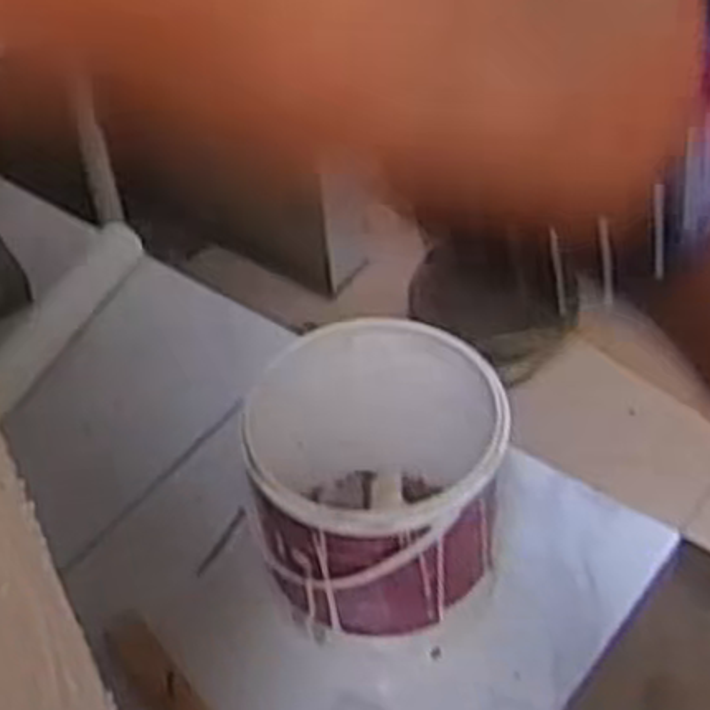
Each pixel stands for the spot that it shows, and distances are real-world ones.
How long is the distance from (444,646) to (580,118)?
0.88 metres

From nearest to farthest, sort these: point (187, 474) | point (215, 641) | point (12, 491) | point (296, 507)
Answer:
point (12, 491), point (296, 507), point (215, 641), point (187, 474)

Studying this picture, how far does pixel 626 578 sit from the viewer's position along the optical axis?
0.99m

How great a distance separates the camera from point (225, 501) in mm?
1055

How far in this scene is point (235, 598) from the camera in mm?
1000

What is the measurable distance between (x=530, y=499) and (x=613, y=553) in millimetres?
82

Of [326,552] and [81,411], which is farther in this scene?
[81,411]

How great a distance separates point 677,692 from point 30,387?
98.4 centimetres

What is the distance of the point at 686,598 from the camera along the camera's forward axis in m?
1.65

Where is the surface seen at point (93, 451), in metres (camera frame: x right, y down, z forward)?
(-0.233, 0.086, 1.090)

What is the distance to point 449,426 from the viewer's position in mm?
964

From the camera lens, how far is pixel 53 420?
1.10 meters

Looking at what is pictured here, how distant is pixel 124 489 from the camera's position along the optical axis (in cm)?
107.6

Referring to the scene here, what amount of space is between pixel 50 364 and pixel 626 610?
0.55 metres

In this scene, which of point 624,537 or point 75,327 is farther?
point 75,327

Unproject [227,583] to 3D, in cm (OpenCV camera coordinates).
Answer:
(-10.5, 18.7, 100.5)

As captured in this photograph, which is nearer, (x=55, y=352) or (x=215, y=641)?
(x=215, y=641)

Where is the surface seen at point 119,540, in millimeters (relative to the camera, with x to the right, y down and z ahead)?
(-192, 151, 996)

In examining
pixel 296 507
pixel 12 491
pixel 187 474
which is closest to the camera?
pixel 12 491

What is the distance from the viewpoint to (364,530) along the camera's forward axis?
808 mm

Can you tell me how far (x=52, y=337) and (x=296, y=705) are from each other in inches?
16.36

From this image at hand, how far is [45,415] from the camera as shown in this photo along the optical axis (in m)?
1.11

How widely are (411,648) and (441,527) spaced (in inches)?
6.61
